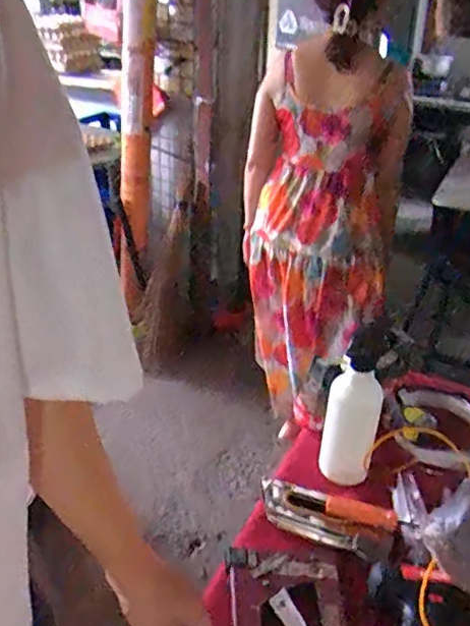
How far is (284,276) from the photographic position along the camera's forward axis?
1594mm

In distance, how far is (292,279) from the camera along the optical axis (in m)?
1.577

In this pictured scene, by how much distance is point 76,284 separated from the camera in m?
0.292

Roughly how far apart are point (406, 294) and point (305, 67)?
64.2 cm

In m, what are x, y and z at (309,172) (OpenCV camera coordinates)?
(0.194, -0.364, 1.491)

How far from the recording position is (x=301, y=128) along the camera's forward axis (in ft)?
4.915

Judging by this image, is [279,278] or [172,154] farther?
[172,154]

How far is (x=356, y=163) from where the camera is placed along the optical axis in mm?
1364

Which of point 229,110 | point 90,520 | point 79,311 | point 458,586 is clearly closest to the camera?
point 79,311

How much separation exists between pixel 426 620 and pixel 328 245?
104.9 cm

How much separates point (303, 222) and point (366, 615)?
1.096 m

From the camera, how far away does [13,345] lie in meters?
0.286

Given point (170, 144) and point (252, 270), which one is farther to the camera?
point (170, 144)

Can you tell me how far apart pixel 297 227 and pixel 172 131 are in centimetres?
86.6

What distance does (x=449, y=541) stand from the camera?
624 millimetres

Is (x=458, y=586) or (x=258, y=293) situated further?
(x=258, y=293)

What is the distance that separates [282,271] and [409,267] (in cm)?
34.1

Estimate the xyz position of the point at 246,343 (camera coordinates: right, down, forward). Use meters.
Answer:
(0.040, 0.102, 1.915)

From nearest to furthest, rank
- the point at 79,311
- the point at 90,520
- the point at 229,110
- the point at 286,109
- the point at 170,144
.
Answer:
the point at 79,311 → the point at 90,520 → the point at 286,109 → the point at 229,110 → the point at 170,144

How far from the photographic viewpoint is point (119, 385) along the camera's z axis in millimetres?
332

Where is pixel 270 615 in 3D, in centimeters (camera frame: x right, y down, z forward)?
(3.7, 31.5, 59.0)

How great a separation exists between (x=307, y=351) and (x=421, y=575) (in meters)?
0.994

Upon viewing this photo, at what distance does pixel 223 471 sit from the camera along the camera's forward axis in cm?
180.3
